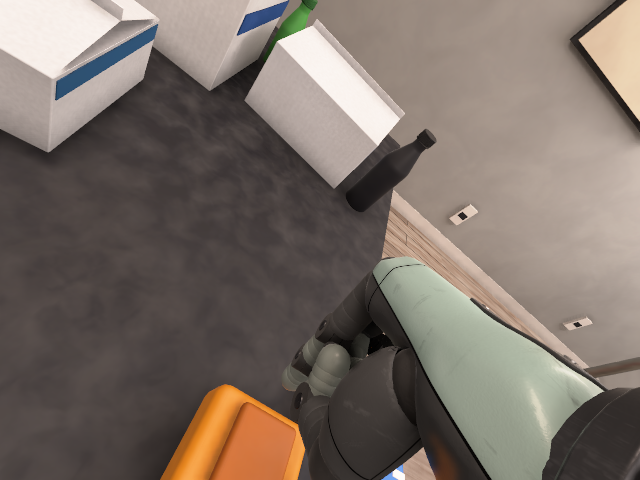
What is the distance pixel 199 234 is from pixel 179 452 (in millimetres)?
246

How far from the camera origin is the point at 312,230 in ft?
1.812

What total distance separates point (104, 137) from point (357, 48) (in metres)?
2.092

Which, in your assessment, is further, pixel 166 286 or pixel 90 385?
pixel 166 286

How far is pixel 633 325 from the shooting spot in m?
2.863

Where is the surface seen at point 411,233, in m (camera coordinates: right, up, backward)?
(0.800, 0.057, -2.693)

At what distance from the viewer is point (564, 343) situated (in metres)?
3.226

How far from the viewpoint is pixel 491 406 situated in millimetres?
65

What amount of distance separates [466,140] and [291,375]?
8.102 ft

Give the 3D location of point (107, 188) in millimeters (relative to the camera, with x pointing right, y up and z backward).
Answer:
(-251, 61, -363)

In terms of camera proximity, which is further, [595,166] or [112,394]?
[595,166]

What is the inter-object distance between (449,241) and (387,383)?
116.44 inches

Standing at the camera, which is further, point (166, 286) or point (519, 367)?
point (166, 286)

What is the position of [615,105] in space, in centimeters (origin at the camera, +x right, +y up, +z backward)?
(181.8, 82.7, -189.5)

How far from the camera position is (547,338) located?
3238 mm

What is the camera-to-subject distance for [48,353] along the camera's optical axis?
0.259 meters

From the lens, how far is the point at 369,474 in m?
0.094

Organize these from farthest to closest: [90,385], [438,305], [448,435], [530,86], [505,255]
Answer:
[505,255]
[530,86]
[90,385]
[438,305]
[448,435]

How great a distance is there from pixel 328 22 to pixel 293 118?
1832mm

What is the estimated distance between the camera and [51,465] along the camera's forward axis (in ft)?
0.749

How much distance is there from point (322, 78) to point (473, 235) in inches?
100.02

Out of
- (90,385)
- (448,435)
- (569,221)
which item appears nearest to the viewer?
(448,435)

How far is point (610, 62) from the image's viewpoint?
1.727m
